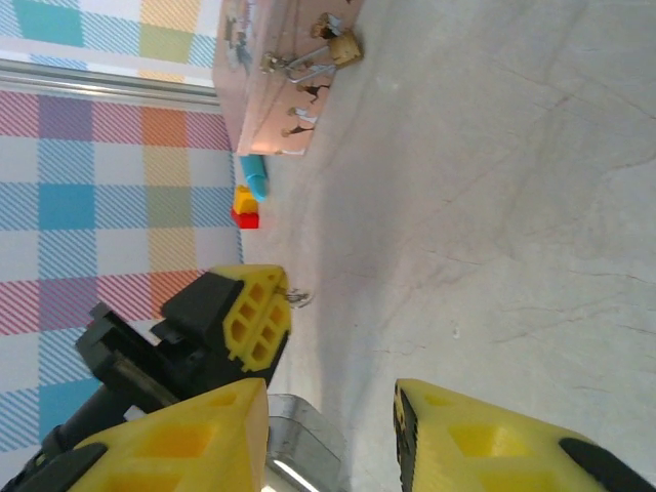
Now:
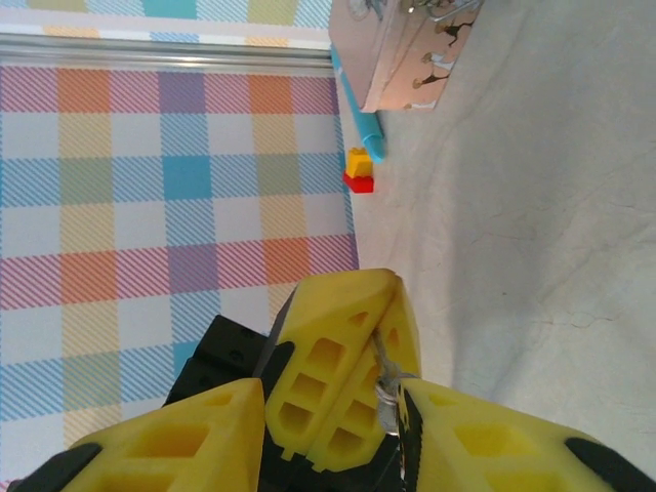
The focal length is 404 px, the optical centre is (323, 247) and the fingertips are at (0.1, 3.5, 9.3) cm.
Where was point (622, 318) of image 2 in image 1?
[431, 346]
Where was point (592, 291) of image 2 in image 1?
[413, 323]
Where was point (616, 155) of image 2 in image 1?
[423, 208]
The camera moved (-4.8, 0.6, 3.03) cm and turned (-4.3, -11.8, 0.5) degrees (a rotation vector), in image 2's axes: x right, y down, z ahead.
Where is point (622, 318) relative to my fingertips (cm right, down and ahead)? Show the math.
Match in image 1: (431, 346)
Lens distortion: small
Without the rotation = (431, 346) rotated by (4.3, 11.8, -0.5) degrees = (525, 320)
Parallax in x = 525 - 622 = -97 px
Pixels from centre = 525 - 323 = 202 px
Depth = (focal length * move right - pixels from centre * move ahead) / parallax = (404 * (-4.8) - 202 * 3.03) / (-97) = (-1939.2 - 612.06) / (-97) = -2551.26 / (-97) = 26.3 cm
Right of the camera ~ 19.8 cm
Down from the camera ~ 4.7 cm
From the fingertips = (right, down, depth) - fingertips = (19.8, 4.7, 26.3) - (0.1, 3.5, 9.3) = (19.7, 1.2, 17.0) cm
Between the fingers? no
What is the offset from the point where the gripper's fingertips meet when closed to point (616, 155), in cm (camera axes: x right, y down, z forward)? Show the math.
Match in image 1: (423, 208)
Lens distortion: small
Without the rotation = (423, 208) rotated by (4.3, 11.8, -0.5) degrees = (519, 171)
Parallax in x = 519 - 616 = -97 px
Pixels from centre = 519 - 323 = 196 px
Depth = (focal length * move right - pixels from centre * move ahead) / parallax = (404 * (-4.8) - 196 * 3.03) / (-97) = (-1939.2 - 593.88) / (-97) = -2533.08 / (-97) = 26.1 cm
Right of the camera ~ 19.2 cm
Down from the camera ~ -6.0 cm
From the fingertips = (right, down, depth) - fingertips = (19.2, -6.0, 26.1) - (0.1, 3.5, 9.3) = (19.1, -9.5, 16.8) cm
Between the fingers? no
